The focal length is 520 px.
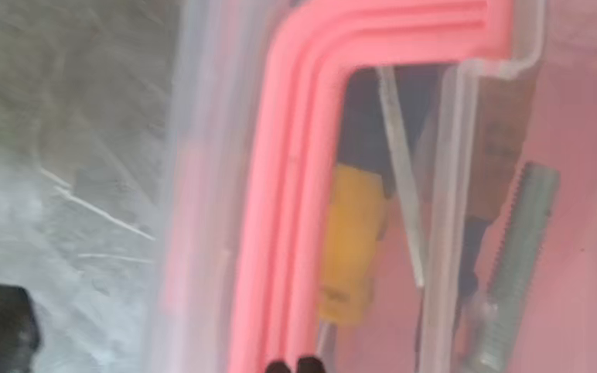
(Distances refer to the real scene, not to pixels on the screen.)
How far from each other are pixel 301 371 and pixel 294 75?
62mm

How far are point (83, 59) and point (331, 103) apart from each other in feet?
0.631

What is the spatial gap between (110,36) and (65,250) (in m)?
0.105

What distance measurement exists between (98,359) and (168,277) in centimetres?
5.0

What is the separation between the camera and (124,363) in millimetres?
265

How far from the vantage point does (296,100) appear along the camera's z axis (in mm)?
125

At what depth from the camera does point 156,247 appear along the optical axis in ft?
0.860

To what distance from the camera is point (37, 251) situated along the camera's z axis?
0.893 ft

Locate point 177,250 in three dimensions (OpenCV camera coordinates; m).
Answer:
(-0.059, 0.027, 0.260)

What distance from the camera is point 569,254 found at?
0.760 ft

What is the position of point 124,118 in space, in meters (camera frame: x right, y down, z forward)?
(-0.089, -0.034, 0.265)

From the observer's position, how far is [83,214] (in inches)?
10.57

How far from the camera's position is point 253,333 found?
0.126m

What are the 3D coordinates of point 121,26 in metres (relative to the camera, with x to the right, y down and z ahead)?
(-0.094, -0.080, 0.265)

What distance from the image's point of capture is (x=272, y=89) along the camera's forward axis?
125 mm

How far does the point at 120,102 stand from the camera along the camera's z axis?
26.5cm
